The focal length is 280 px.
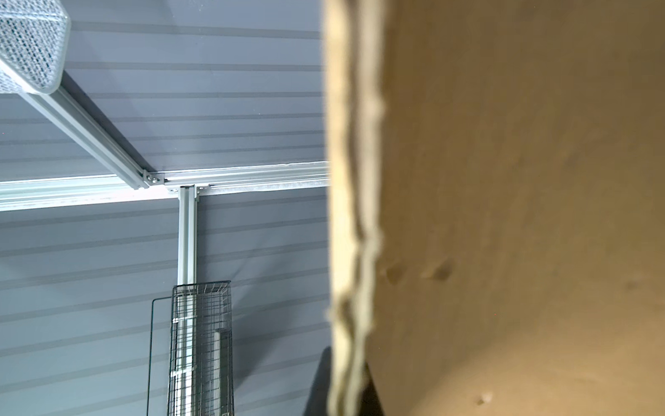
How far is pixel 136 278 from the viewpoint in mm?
610

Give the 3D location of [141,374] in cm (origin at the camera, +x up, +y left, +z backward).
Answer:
(-29.8, 36.4, -56.5)

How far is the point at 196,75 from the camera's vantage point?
412 millimetres

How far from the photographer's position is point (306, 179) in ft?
2.390

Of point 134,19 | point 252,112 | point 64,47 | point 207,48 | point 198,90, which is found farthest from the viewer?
point 252,112

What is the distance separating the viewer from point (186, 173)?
2.165ft

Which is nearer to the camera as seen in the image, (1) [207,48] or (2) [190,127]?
(1) [207,48]

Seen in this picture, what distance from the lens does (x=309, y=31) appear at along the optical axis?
371mm

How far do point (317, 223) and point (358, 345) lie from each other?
2.051ft

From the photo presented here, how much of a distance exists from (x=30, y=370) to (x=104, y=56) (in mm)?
553

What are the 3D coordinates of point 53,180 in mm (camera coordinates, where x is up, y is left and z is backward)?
(54, 576, -610)

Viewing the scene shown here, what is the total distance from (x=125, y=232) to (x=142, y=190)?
9.0 cm

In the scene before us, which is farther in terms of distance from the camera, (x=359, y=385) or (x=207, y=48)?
(x=207, y=48)

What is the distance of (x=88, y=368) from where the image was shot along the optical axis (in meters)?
0.556

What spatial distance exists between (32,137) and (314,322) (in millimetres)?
596

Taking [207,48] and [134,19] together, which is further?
[207,48]

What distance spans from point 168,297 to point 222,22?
482mm

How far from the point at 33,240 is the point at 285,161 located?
52.8cm

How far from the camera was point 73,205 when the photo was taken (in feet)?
2.073

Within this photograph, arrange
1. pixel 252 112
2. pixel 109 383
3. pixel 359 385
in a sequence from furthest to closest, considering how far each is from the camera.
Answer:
pixel 109 383 → pixel 252 112 → pixel 359 385

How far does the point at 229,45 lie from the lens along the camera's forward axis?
37.4 centimetres

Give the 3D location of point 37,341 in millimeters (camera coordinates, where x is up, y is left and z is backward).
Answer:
(-232, 548, -556)

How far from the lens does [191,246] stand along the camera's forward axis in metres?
0.630
